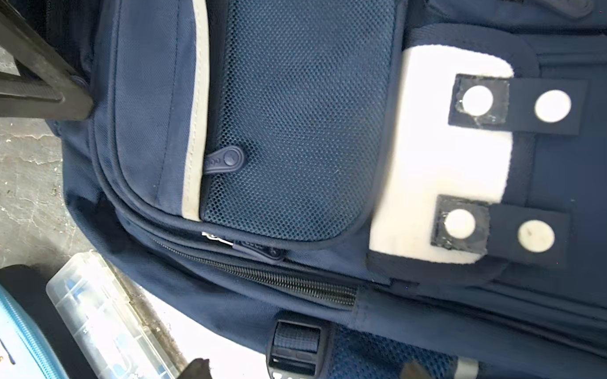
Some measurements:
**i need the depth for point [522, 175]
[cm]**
13.5 cm

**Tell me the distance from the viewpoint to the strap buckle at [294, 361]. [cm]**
15.9 cm

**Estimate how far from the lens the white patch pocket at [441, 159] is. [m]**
0.143 m

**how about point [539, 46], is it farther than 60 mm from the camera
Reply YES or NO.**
YES

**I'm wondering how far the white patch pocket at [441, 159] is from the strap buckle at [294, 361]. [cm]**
12.6 cm

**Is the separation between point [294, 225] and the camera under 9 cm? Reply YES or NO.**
NO

